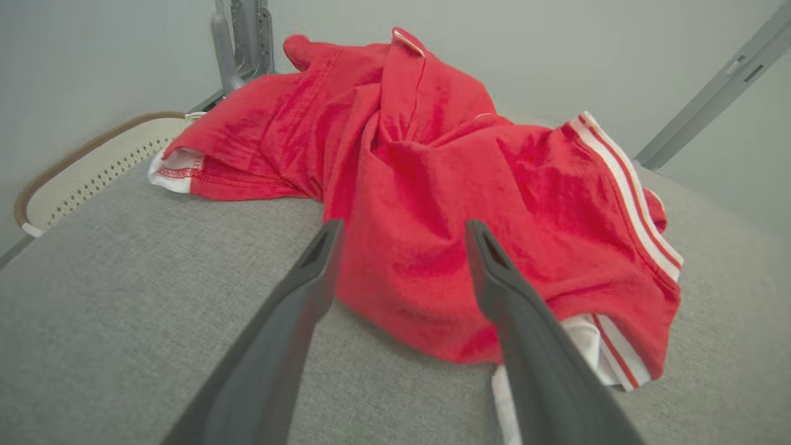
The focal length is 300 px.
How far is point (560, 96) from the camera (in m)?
0.65
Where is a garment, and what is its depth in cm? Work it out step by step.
Position in the image: (372, 133)
Opposite edges: (220, 104), (676, 310)
Apparent size = sqrt((676 - 220)**2 + (310 - 104)**2) = 500 px
True size ~ 32.8 cm
Distance = focal length * true size / apparent size = 300 * 32.8 / 500 = 19.7 cm
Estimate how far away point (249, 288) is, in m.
0.17
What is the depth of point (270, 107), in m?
0.21
